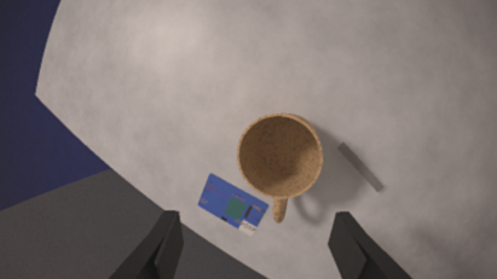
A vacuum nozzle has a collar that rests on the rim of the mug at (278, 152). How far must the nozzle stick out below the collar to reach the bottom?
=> About 2.5 inches
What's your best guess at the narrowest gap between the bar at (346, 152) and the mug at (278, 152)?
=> About 0.8 inches
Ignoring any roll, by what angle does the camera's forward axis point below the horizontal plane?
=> About 72°
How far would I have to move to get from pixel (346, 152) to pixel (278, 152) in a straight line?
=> About 3.0 inches
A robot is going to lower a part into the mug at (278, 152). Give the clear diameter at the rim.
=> About 2.8 inches
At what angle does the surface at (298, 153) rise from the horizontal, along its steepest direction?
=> About 0°
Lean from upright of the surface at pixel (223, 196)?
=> About 90°
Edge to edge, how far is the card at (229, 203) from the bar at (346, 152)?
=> About 4.2 inches
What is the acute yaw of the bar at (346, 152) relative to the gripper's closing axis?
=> About 40°
